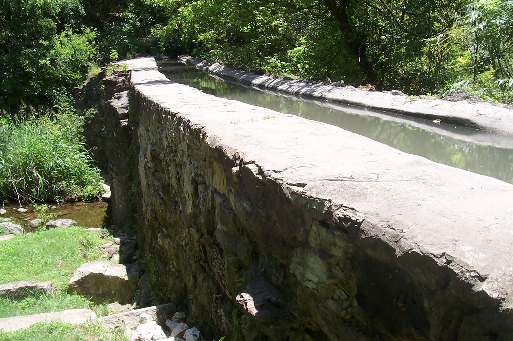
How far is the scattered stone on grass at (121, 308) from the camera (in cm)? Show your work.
Edge pixels: (106, 310), (131, 305)
True size ≈ 30.3 cm
Size in pixels = √((131 - 106)² + (310 - 305)²) = 25 px
Focal length ≈ 470 px
Distance from the camera = focal length × true size / size in pixels = 470 × 30.3 / 25 = 569.6 cm
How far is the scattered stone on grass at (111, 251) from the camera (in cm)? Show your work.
Edge pixels: (100, 249), (119, 249)
True size ≈ 30.7 cm
Size in pixels = 119 - 100 = 19 px
Distance from the camera = focal length × true size / size in pixels = 470 × 30.7 / 19 = 759.4 cm
